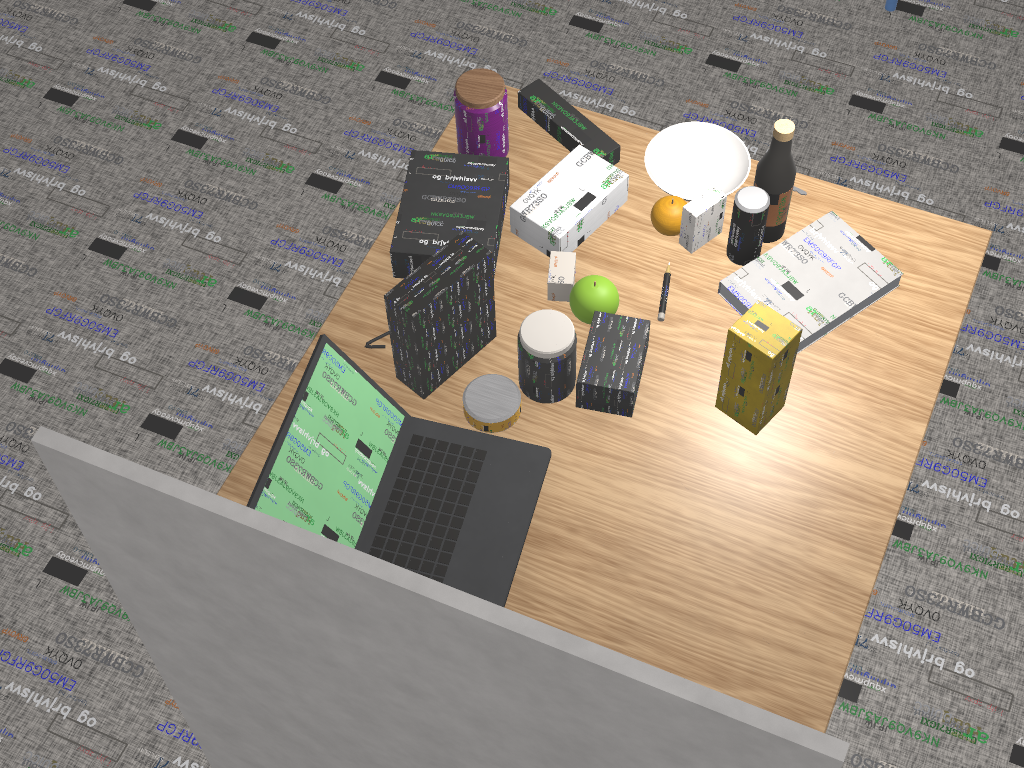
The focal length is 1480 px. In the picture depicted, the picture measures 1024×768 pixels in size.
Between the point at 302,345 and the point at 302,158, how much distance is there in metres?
0.544

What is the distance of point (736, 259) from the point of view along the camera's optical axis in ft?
7.543

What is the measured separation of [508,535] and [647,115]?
5.807 ft

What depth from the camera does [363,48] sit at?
12.158 feet

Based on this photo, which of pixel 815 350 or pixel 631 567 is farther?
pixel 815 350

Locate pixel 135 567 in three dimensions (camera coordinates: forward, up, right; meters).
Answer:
(1.814, -0.225, -0.461)

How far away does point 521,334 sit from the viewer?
2087 millimetres

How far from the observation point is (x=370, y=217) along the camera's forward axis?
3.398 m

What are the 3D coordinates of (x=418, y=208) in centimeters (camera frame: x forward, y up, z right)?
(230.5, 27.3, -14.5)

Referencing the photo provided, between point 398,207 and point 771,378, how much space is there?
708mm

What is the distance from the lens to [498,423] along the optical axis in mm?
2127

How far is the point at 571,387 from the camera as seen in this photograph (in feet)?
7.114

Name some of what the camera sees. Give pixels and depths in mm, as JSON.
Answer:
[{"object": "can", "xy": [492, 403], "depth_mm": 2137}, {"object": "bowl", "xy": [697, 159], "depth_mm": 2432}]

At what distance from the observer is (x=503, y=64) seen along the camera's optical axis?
366.4 cm

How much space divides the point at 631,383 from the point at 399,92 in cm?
172.3

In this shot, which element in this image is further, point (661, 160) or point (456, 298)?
point (661, 160)

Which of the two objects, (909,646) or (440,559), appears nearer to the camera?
(440,559)

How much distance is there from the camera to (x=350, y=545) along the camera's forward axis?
2022mm
